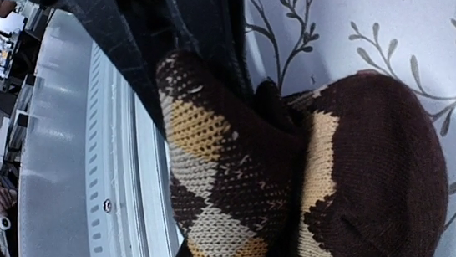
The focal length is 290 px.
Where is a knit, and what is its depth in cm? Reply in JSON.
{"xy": [234, 158], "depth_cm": 7.1}
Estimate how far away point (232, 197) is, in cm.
7.0
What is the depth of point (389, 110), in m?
0.065
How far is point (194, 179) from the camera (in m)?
0.073
